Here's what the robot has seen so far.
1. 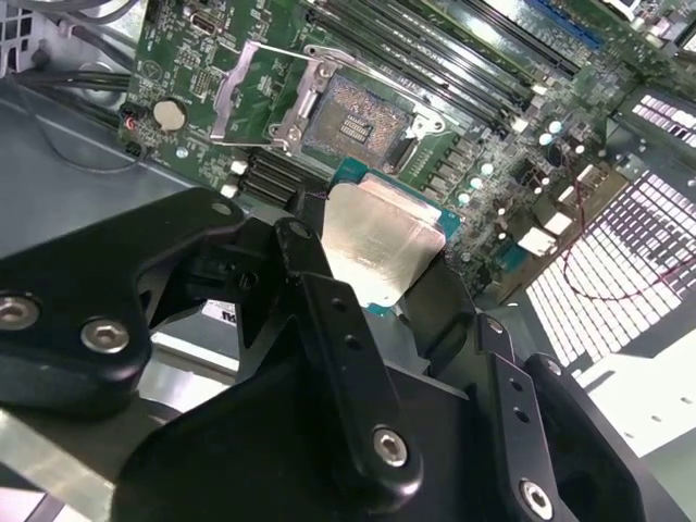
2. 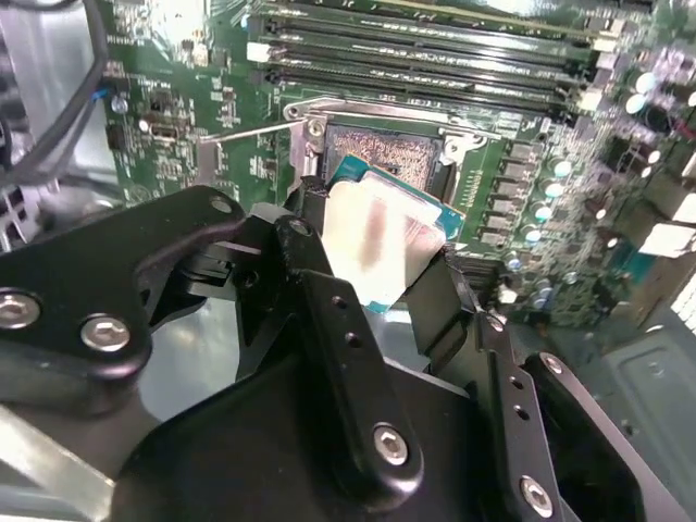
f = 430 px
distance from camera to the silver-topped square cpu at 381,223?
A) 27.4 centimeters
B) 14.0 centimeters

B

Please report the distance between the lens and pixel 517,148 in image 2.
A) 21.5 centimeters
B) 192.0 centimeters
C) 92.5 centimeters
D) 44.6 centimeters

A

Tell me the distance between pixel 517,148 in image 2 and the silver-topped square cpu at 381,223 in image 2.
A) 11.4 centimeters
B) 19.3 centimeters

A

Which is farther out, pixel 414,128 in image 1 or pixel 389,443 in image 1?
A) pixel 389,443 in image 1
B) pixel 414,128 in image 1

B

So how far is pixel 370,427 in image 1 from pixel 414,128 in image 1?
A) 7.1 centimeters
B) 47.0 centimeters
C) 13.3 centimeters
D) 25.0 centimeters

D

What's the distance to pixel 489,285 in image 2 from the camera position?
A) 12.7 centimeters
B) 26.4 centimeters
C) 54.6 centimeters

B

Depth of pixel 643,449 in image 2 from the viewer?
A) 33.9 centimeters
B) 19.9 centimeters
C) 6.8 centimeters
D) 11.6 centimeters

B

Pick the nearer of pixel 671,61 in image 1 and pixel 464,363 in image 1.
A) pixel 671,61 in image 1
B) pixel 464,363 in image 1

B

